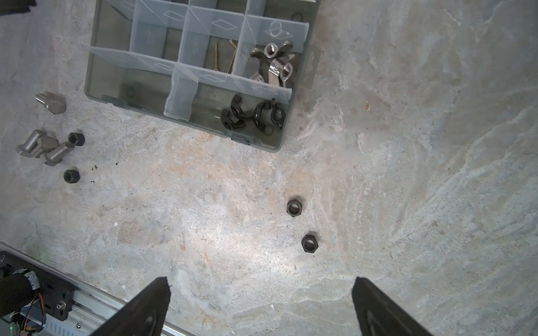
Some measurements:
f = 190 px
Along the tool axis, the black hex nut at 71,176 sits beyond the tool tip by 249mm.
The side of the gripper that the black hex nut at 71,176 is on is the left.
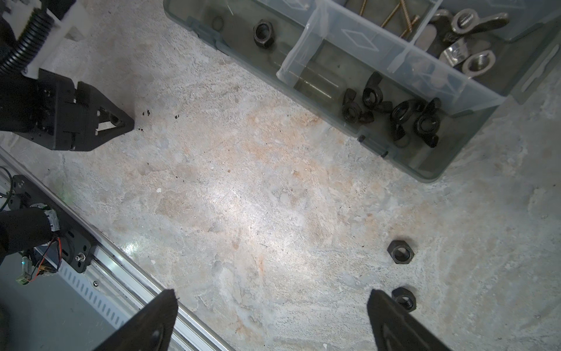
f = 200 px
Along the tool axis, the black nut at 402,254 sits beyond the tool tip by 99mm.
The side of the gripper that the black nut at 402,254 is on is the right.
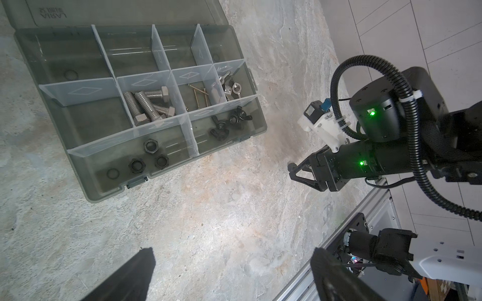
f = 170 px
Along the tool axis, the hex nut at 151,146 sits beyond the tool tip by 198mm.
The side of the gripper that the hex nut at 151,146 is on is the left.
